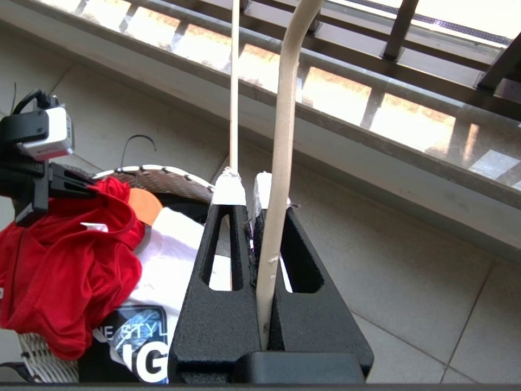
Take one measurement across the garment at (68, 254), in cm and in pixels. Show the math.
Real span ≈ 21.4 cm
Endpoints: (10, 328), (124, 183)
Span in pixels = √((124 - 10)² + (328 - 183)²) = 184 px
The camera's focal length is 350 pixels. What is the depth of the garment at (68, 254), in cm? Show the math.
Distance from the camera = focal length · real span / span in pixels = 350 · 21.4 / 184 = 40.7 cm
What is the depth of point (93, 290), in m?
0.406
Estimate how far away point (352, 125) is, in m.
0.540
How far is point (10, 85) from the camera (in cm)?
111.2
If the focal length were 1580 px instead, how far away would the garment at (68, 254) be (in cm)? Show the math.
Distance from the camera = focal length · real span / span in pixels = 1580 · 21.4 / 184 = 183.8 cm
